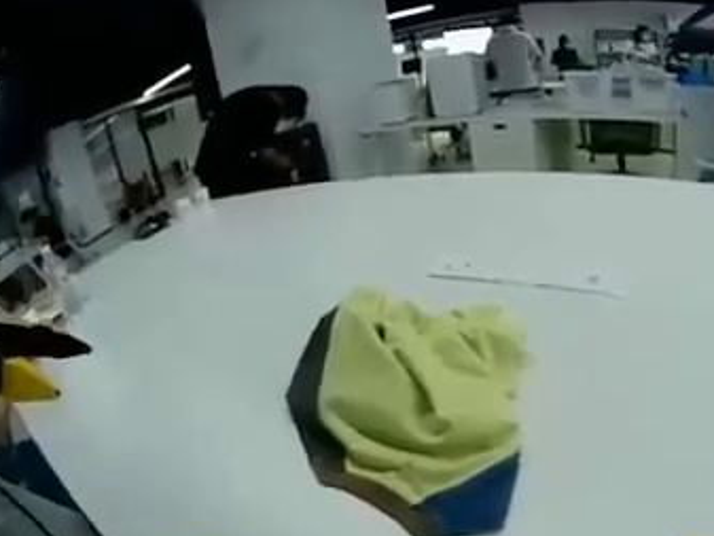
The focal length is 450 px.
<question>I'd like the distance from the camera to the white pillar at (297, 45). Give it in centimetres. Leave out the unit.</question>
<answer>296.3</answer>
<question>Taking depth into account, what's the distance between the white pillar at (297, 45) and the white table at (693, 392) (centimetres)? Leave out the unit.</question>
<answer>324.9</answer>
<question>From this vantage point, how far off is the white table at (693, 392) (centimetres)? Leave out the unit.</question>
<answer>33.1</answer>
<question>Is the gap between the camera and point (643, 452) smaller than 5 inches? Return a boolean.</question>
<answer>False</answer>
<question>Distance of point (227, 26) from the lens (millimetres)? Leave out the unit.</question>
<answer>3176</answer>
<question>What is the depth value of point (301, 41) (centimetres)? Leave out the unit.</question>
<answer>293.3</answer>
